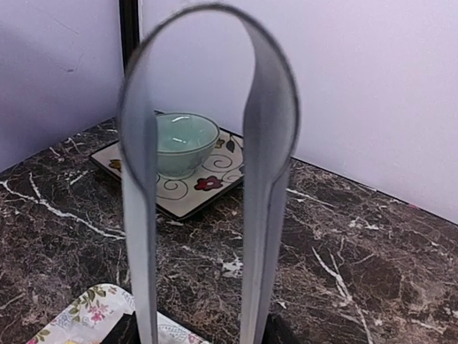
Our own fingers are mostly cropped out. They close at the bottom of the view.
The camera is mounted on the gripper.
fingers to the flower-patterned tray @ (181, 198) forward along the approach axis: 26.3 centimeters
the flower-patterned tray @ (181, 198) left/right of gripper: left
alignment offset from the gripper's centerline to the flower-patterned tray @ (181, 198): left 2.4 centimeters, down 10.0 centimeters
